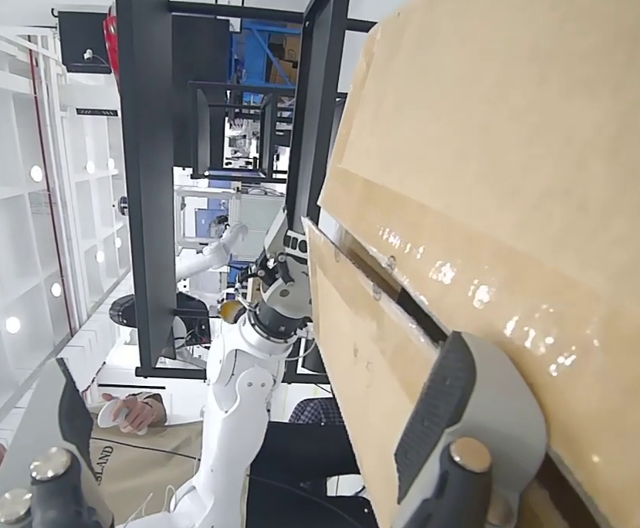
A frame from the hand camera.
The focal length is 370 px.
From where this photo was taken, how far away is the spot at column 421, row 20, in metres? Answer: Close to 0.181 m.
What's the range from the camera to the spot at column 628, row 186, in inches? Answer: It's about 3.1 in away.
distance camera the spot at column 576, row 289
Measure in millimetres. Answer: Looks like 85 mm.
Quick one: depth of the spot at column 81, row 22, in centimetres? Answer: 256.6 cm, roughly.
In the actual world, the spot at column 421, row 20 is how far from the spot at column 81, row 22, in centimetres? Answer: approx 332.8 cm
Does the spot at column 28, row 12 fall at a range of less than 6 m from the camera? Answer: yes
